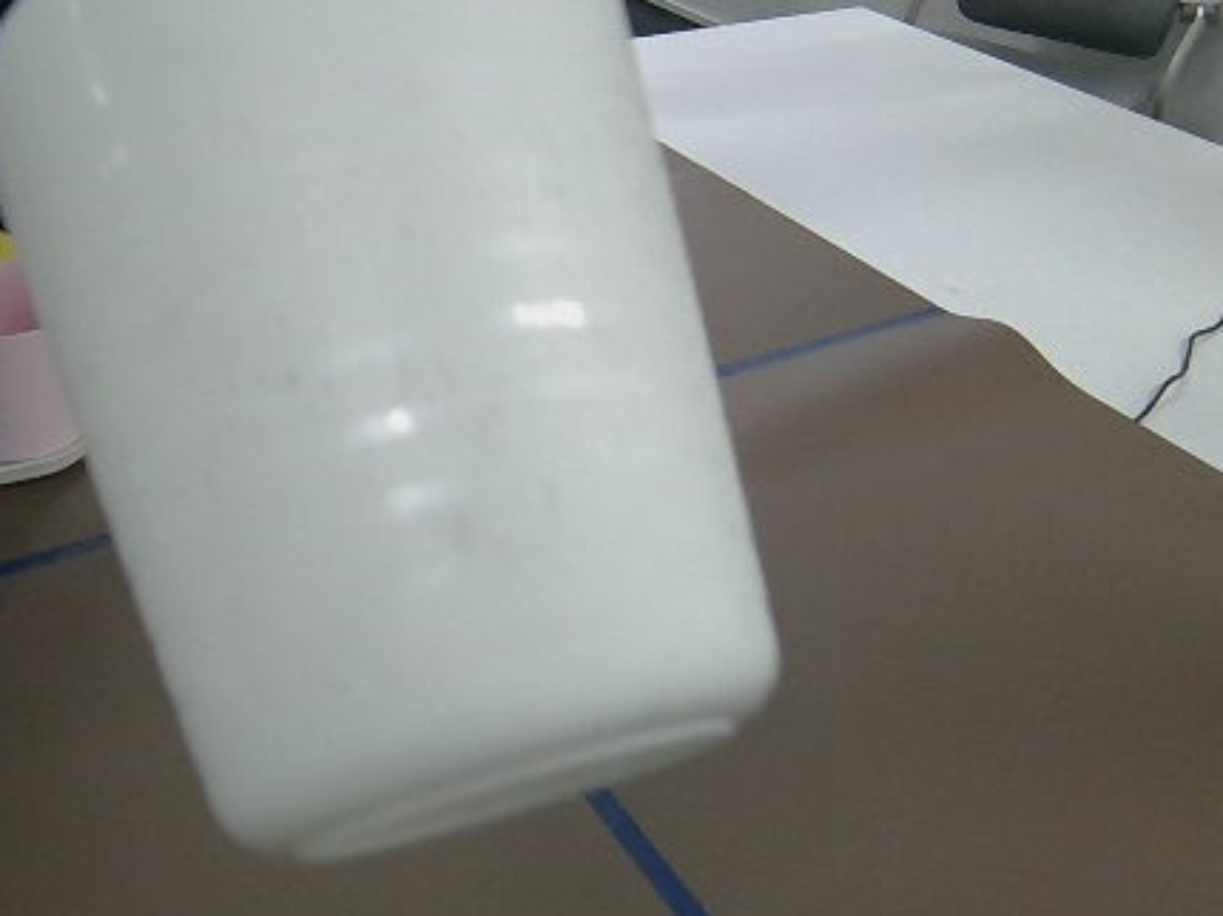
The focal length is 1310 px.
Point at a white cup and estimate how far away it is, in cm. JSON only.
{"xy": [334, 197], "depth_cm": 15.0}
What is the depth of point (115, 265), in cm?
15.7
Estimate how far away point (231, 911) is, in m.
0.441
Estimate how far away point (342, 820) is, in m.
0.152
